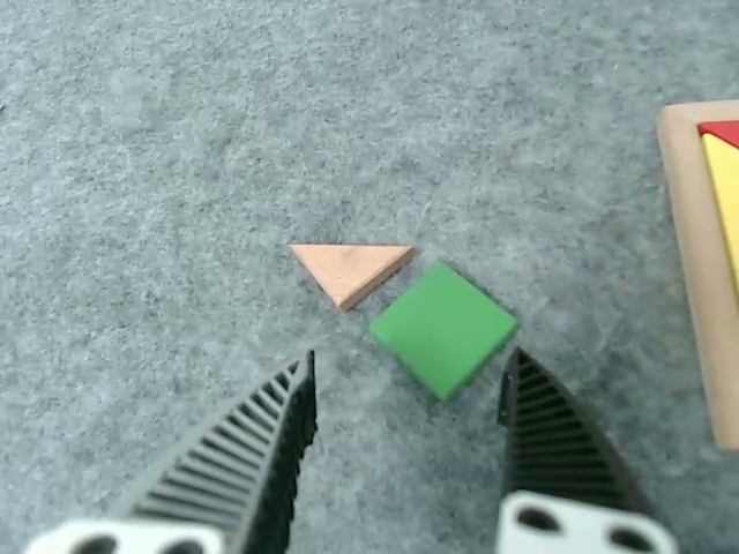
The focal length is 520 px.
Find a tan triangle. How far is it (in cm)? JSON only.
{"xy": [349, 269], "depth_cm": 18.7}
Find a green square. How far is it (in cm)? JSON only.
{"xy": [445, 329], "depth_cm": 16.5}
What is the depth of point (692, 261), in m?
0.156
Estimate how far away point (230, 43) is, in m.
0.264
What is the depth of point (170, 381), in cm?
19.4
